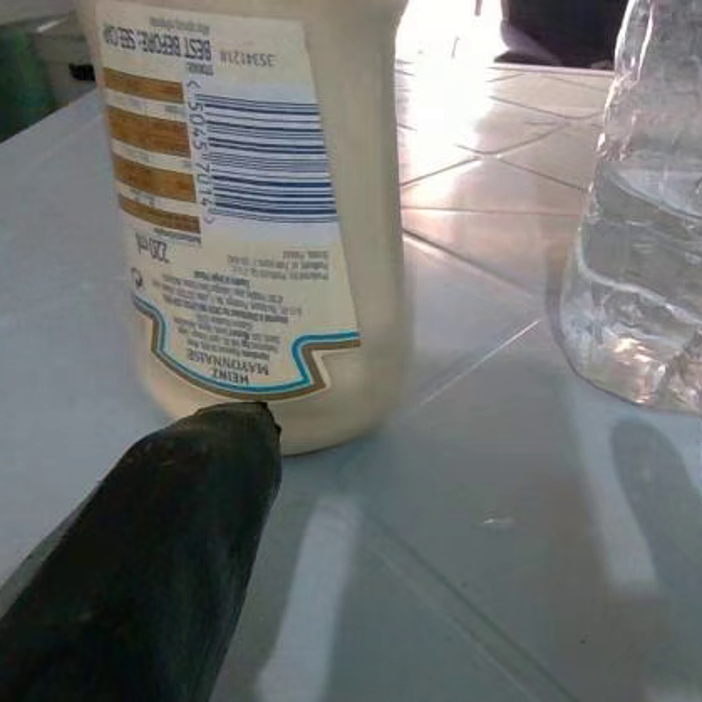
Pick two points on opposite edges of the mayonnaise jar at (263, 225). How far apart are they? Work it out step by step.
True size: about 4.9 cm
Opposite edges: (123, 228), (399, 224)
Size in the image = sqrt((399 - 123)^2 + (228 - 224)^2) = 276 px
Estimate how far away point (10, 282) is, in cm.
19.6
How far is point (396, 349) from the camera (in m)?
0.135
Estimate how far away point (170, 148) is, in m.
0.106
